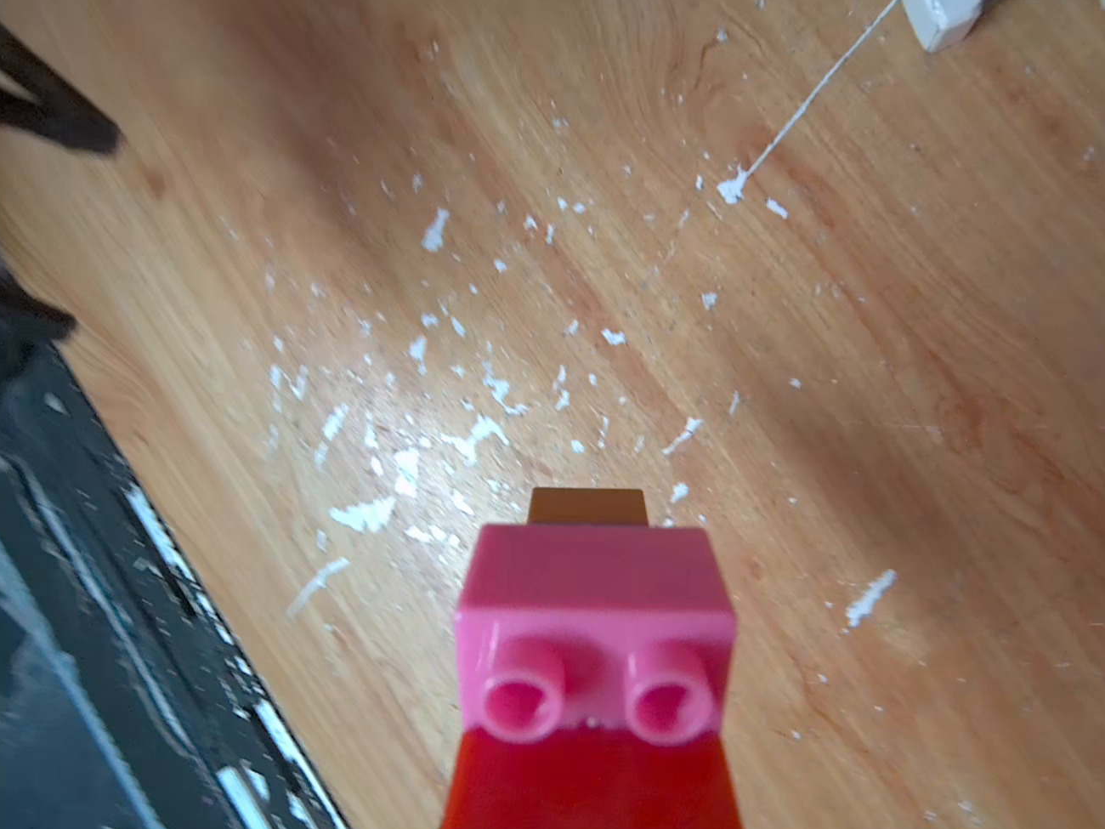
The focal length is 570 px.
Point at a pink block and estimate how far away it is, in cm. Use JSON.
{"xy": [596, 616], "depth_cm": 6.8}
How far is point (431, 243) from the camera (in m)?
0.28
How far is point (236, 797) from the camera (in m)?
0.34
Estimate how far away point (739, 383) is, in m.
0.25
